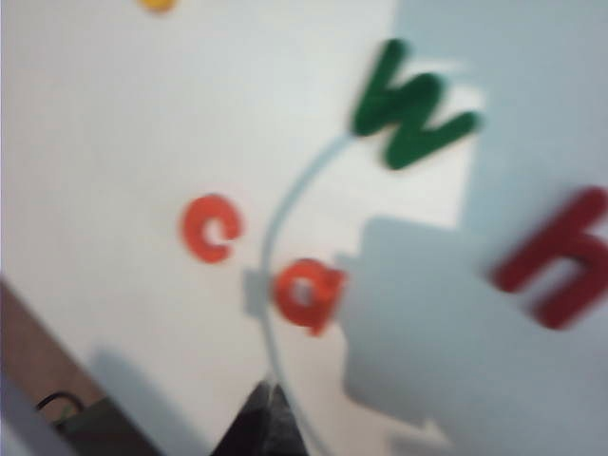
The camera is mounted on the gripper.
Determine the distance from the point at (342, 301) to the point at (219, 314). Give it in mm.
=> 53 mm.
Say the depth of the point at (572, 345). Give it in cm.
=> 11.0 cm.
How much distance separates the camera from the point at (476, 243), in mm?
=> 115 mm.
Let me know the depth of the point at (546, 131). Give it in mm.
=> 101 mm.
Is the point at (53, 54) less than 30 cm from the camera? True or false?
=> True.
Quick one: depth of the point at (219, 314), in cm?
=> 16.5 cm.
